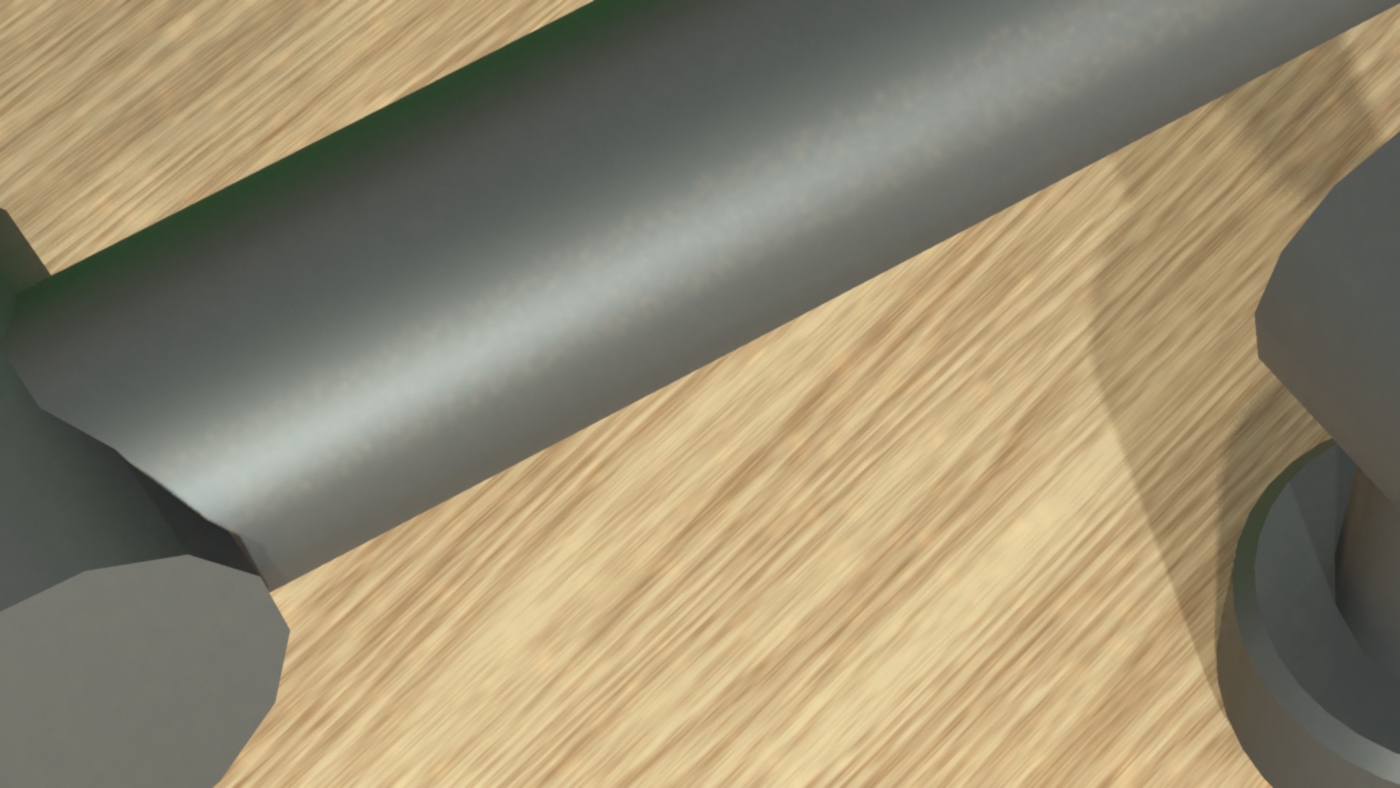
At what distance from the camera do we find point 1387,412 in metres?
0.698

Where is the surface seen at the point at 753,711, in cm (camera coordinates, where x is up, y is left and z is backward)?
(-6.6, -1.1, -79.2)

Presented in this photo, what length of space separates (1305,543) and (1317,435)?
66mm

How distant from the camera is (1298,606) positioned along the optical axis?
30.23 inches

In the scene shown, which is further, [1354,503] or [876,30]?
[1354,503]

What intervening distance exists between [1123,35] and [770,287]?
0.062m

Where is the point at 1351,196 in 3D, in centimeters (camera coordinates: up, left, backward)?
(3.6, -12.0, -70.2)

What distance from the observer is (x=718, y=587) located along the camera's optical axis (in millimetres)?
811

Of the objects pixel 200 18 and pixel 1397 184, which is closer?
pixel 1397 184

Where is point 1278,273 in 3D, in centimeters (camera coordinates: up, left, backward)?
(2.2, -10.8, -71.3)

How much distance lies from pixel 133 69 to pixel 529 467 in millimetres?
151

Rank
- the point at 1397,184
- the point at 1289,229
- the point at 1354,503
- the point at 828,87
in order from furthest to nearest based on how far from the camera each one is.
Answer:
the point at 1289,229
the point at 1354,503
the point at 1397,184
the point at 828,87

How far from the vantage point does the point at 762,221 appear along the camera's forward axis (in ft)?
1.767

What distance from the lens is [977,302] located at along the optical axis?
86.0 centimetres

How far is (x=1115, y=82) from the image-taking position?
1.803ft

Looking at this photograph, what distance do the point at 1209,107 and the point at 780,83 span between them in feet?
1.236

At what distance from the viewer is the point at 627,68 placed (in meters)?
0.539

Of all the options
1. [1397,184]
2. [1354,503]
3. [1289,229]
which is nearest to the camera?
[1397,184]

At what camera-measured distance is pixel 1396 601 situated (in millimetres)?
742

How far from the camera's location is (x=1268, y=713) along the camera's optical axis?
0.765 meters

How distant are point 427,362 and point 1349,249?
232 millimetres

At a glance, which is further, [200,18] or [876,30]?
[200,18]
